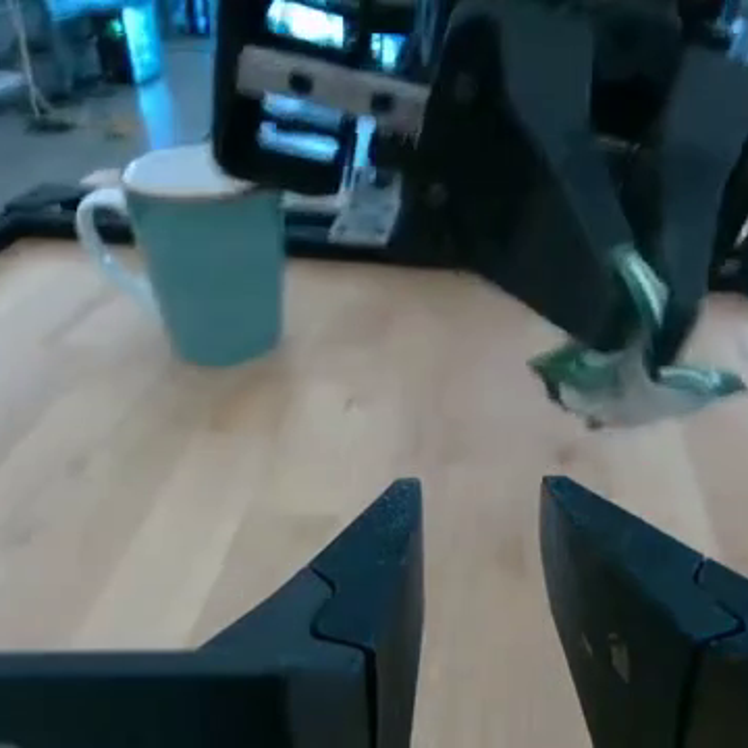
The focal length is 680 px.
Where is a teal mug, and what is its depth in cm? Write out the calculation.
Location: (204, 217)
Opposite edges: (129, 167), (279, 329)
Apparent size = √((279 − 129)² + (329 − 167)²) = 221 px
Real size ≈ 13.2 cm
Depth = focal length × real size / apparent size = 680 × 13.2 / 221 = 40.6 cm
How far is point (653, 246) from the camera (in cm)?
11.4
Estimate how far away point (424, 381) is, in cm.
43.6
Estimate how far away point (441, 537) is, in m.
0.328
